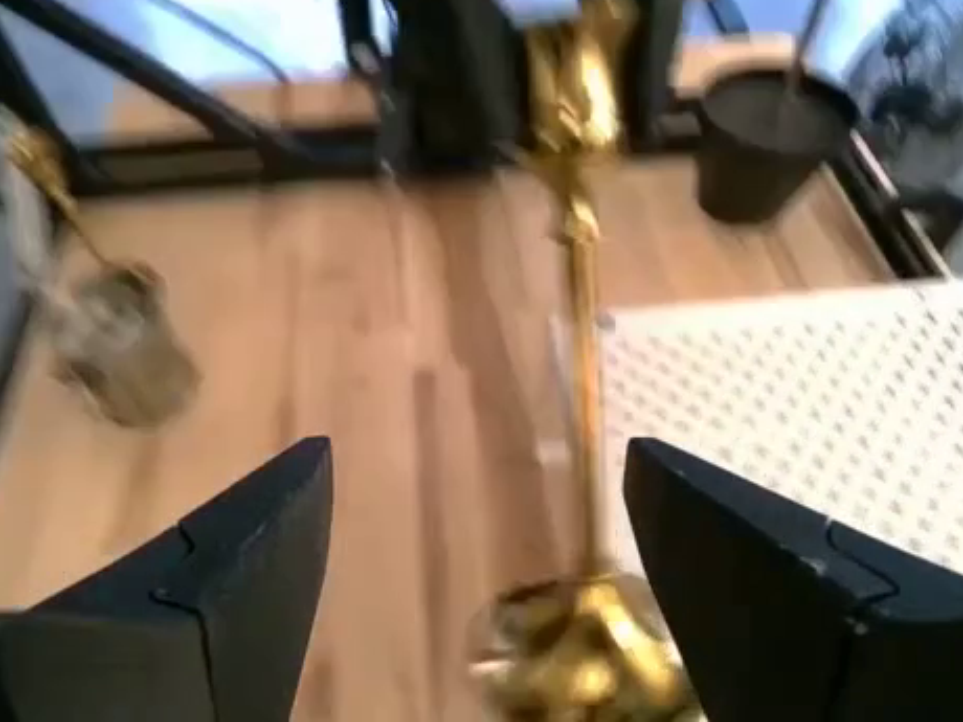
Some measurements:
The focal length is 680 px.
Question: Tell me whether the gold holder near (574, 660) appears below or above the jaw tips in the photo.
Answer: below

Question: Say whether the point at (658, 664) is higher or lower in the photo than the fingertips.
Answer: lower

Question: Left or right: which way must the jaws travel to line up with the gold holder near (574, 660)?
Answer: right

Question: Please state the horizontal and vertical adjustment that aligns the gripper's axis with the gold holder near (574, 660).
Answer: right: 26 millimetres, down: 75 millimetres

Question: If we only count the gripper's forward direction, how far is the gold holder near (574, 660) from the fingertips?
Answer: 33 millimetres

